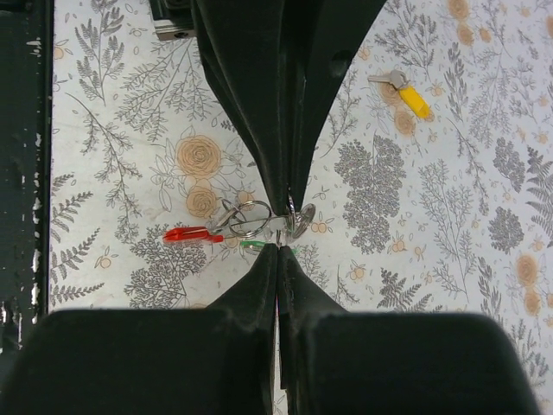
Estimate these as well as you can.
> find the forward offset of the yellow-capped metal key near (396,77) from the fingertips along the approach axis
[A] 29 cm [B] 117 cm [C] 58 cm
[A]
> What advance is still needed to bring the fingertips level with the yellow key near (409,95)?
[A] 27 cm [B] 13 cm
[A]
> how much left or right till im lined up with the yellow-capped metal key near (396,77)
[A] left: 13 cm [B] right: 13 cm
[B]
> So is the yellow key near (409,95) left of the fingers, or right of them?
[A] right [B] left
[A]
